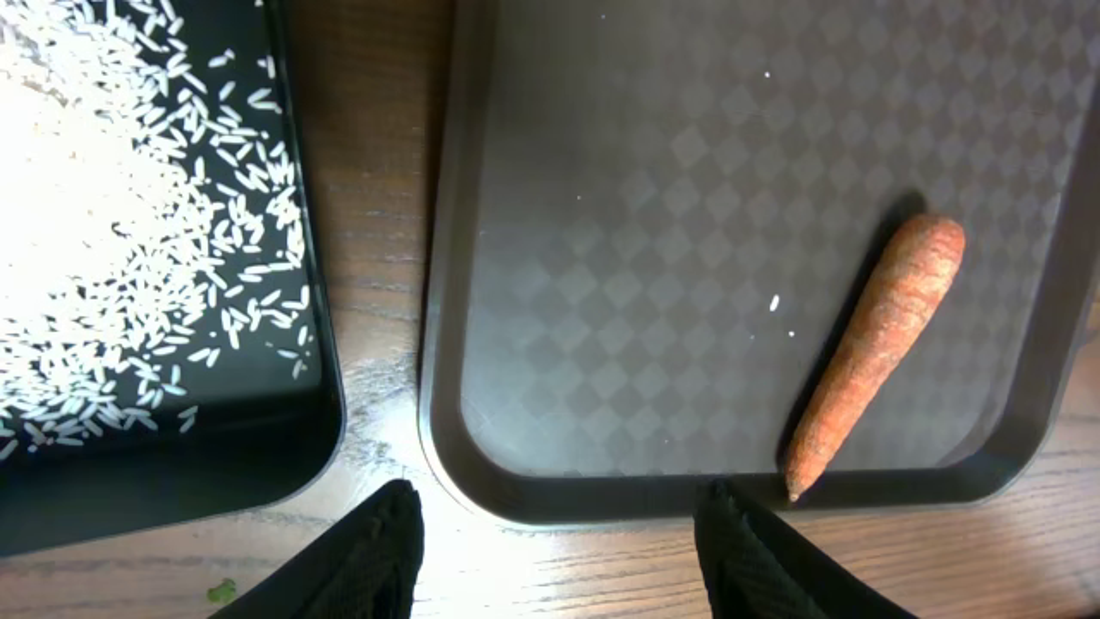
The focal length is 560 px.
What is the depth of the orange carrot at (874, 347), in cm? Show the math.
Real size ≈ 12.9 cm
Edge pixels: (791, 501), (945, 216)
Apparent size = sqrt((945 - 791)^2 + (501 - 216)^2) = 324 px
Depth = focal length * real size / apparent size = 560 * 12.9 / 324 = 22.3 cm
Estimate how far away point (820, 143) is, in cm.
21.8
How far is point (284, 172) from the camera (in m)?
0.166
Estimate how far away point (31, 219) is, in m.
0.152
